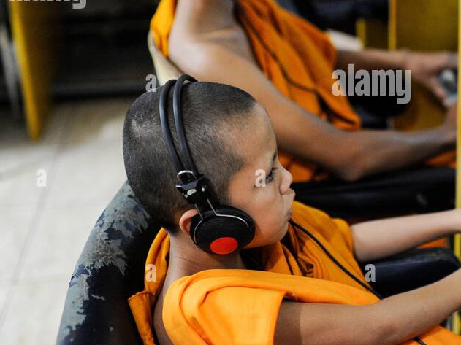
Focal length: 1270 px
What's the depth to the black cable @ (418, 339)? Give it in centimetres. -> Its depth is about 152.9 cm.
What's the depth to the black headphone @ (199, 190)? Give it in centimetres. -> Its depth is about 136.3 cm.
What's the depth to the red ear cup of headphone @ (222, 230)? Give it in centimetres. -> Its depth is about 138.8 cm.
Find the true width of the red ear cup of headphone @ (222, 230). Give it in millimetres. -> The red ear cup of headphone @ (222, 230): about 71 mm.
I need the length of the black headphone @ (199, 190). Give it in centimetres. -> 19.3 cm.
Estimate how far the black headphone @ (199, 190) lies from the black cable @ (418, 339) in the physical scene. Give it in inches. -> Best guess: 13.7 in.
